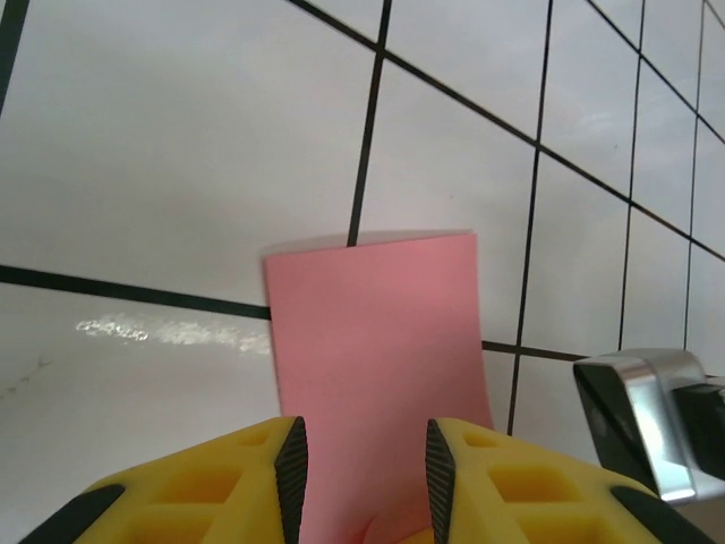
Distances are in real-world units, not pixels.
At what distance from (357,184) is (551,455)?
0.354 ft

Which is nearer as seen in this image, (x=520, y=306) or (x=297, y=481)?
(x=297, y=481)

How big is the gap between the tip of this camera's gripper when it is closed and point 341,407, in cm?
5.8

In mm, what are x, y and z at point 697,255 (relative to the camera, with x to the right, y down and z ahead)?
(259, -15, 341)

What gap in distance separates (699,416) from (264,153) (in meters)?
0.14

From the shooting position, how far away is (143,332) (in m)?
0.12

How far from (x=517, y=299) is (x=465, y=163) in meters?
0.07

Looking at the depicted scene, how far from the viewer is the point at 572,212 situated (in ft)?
0.78

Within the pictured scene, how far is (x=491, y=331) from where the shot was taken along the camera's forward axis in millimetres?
196

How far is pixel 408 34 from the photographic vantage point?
0.17 metres

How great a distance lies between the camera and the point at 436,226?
17.7cm

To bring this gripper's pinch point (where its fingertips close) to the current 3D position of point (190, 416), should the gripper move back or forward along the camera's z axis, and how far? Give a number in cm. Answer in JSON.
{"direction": "forward", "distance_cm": 2.8}

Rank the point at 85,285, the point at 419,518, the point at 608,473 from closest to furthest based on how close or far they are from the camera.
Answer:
the point at 608,473, the point at 85,285, the point at 419,518

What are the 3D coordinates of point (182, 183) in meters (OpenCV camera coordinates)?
(-0.048, -0.025, 0.122)

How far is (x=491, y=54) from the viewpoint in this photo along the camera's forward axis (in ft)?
0.66

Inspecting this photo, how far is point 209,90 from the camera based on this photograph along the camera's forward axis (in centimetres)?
12.6

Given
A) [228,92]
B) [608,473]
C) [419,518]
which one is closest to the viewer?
[608,473]

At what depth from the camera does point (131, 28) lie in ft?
0.38

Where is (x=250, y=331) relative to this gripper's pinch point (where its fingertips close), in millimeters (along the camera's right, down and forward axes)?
(-34, -17, 38)

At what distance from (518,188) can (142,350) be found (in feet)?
0.56

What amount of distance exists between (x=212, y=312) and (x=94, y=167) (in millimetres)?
47

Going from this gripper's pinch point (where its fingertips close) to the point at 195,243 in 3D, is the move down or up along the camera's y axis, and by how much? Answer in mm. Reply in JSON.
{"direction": "up", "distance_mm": 43}

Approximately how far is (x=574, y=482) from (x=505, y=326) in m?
0.14

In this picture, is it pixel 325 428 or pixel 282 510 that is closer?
pixel 282 510

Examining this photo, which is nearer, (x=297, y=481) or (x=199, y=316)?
(x=297, y=481)

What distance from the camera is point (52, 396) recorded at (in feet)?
0.34

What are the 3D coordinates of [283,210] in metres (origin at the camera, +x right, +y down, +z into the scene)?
(-0.024, -0.020, 0.139)
